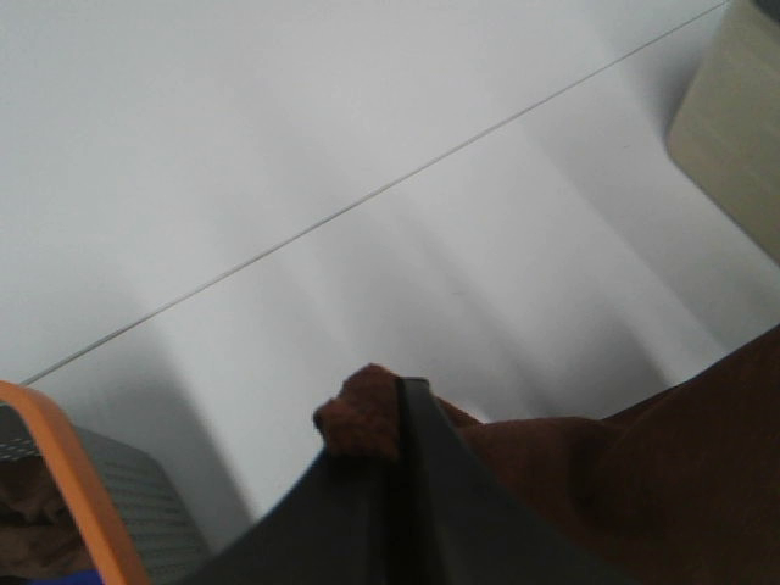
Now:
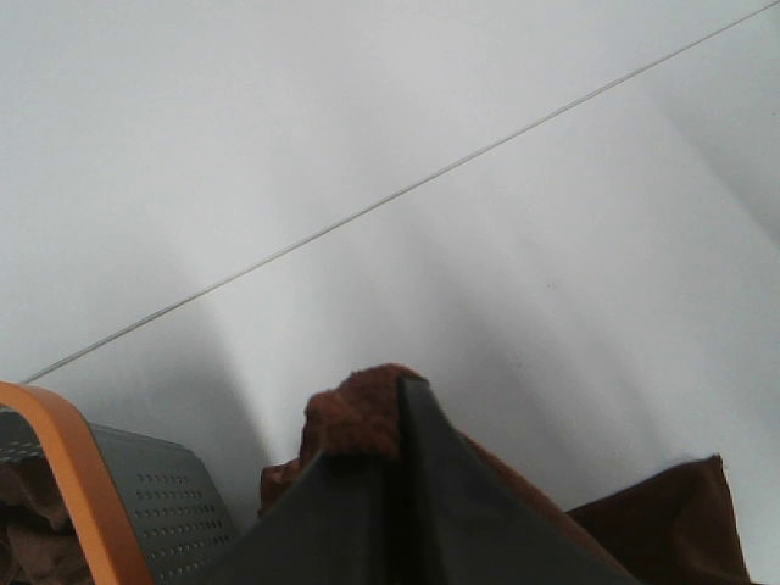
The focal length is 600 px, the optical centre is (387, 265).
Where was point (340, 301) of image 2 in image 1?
[278, 316]
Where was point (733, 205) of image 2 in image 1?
[598, 220]
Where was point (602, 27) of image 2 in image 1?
[490, 78]
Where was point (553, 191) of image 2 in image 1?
[455, 215]
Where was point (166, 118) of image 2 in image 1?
[113, 163]
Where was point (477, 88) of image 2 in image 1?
[389, 130]
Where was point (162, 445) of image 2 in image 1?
[122, 445]
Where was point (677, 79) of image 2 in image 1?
[550, 120]
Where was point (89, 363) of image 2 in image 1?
[48, 384]
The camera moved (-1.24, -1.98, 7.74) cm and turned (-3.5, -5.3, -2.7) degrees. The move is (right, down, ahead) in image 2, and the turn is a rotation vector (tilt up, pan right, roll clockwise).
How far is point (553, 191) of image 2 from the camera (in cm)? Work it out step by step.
Match in image 1: (455, 215)
Lens distortion: small
With the camera's turn undone = (455, 215) rotated by (3.5, 5.3, 2.7) degrees = (516, 181)
Shift in x = 516 - 553 = -37 px
Pixels from centre = 516 - 387 = 129 px
Depth = (focal length * move right - pixels from centre * move ahead) / shift = (600 * (-1.24) - 129 * 7.74) / (-37) = (-744 - 998.46) / (-37) = -1742.46 / (-37) = 47.1 cm
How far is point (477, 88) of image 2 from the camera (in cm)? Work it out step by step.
Match in image 1: (389, 130)
Lens distortion: small
With the camera's turn undone = (389, 130) rotated by (3.5, 5.3, 2.7) degrees = (453, 92)
Shift in x = 453 - 477 = -24 px
Pixels from centre = 453 - 387 = 66 px
Depth = (focal length * move right - pixels from centre * move ahead) / shift = (600 * (-1.24) - 66 * 7.74) / (-24) = (-744 - 510.84) / (-24) = -1254.84 / (-24) = 52.3 cm
